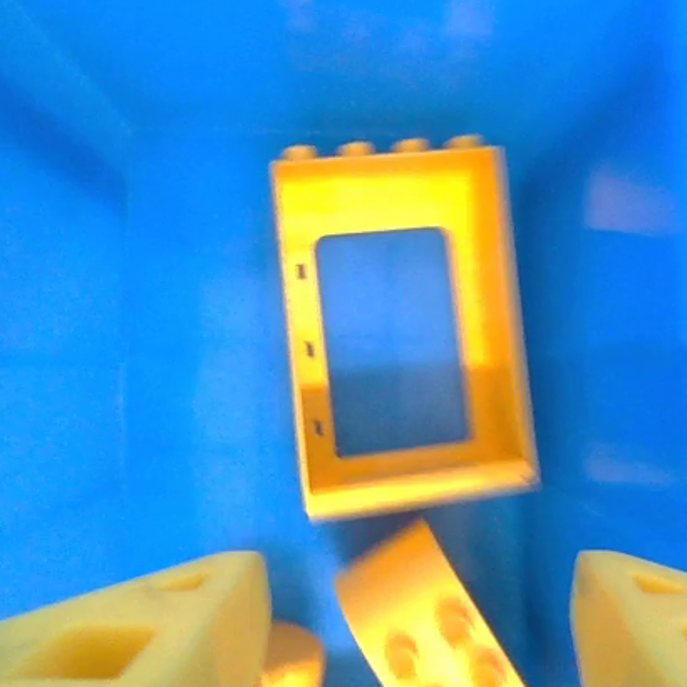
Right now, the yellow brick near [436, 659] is 9.3cm from the gripper tips.
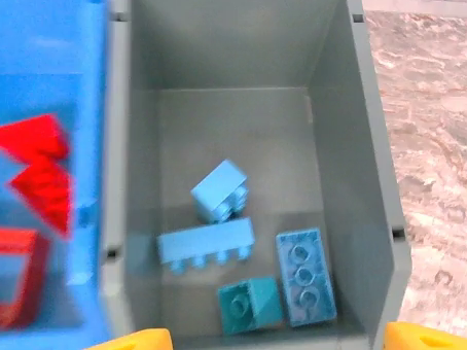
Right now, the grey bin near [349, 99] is 19.4cm from the gripper tips.
